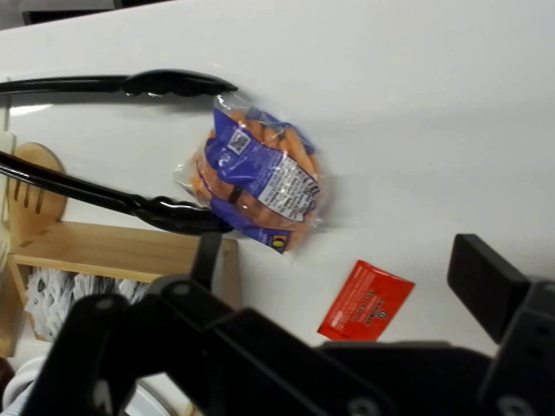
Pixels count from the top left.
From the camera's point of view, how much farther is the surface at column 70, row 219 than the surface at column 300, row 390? 0.302 metres
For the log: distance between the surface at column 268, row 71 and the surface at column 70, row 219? 0.227 metres
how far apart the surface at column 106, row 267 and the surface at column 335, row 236 0.171 metres
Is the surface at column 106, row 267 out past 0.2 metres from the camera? yes
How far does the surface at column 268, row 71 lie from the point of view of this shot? 0.281 metres
